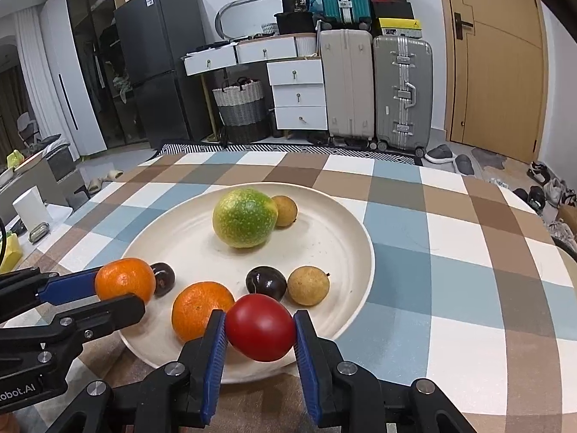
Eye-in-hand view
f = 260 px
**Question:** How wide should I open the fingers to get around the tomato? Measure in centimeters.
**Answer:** Approximately 3.1 cm

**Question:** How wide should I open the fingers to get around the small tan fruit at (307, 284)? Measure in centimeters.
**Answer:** Approximately 2.6 cm

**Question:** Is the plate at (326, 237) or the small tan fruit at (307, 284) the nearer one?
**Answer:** The small tan fruit

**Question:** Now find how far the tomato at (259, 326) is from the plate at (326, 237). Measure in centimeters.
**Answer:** Approximately 13.2 cm

